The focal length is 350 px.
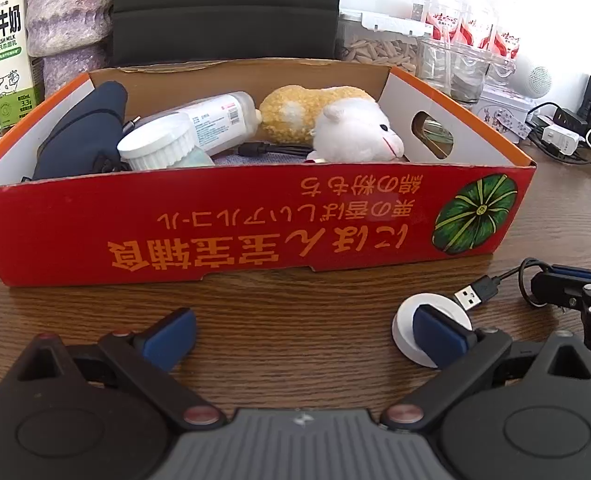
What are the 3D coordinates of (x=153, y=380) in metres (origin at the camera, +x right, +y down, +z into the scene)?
(-0.034, 0.033, 0.073)

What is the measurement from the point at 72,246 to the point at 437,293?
197 millimetres

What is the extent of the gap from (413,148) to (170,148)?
0.223 m

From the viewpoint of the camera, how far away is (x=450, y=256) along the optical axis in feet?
0.671

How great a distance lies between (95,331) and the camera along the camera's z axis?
0.150 m

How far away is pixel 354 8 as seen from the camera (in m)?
0.411

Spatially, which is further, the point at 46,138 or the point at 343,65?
the point at 343,65

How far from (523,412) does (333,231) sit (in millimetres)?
127

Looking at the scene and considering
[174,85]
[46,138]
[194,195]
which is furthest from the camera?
[174,85]

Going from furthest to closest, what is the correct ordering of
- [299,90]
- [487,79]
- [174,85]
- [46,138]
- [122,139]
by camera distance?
[487,79] > [174,85] > [299,90] > [46,138] > [122,139]

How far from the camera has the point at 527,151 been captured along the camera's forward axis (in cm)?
38.2

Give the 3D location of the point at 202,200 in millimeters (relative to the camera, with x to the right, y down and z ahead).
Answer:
(-39, -16, 143)

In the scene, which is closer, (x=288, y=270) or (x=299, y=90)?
(x=288, y=270)

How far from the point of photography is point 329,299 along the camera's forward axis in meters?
0.180

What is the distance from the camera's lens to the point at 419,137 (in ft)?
0.962

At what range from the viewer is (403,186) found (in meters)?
0.157

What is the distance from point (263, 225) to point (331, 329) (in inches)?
2.35

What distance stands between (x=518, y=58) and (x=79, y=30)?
24.62 inches

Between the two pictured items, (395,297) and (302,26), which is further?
(302,26)

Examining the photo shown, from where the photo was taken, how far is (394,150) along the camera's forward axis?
0.224 metres

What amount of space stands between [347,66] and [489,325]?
284mm

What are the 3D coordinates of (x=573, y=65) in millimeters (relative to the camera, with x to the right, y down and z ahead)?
(541, -338, 450)

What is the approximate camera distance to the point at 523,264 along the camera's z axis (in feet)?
0.637
